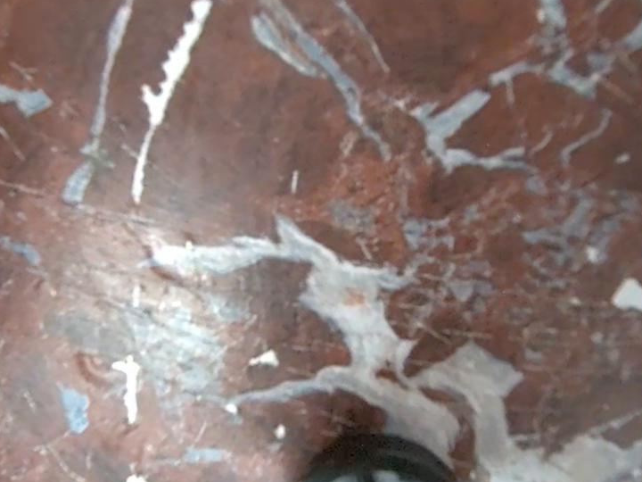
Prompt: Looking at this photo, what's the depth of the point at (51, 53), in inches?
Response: 3.6 in

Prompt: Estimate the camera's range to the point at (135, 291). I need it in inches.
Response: 4.1 in

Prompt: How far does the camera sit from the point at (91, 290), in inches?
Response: 4.1 in

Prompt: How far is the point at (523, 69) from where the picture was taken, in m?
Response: 0.086 m

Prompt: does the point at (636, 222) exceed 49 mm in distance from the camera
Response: Yes

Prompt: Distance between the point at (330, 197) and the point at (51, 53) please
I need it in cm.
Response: 4.7 cm

